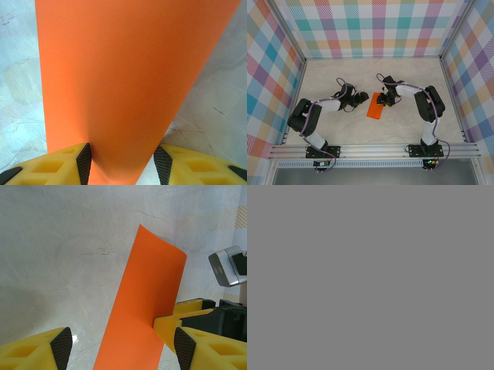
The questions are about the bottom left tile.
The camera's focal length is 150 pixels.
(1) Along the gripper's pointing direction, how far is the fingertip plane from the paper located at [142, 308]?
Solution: 7.7 cm
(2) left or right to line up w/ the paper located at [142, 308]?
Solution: right
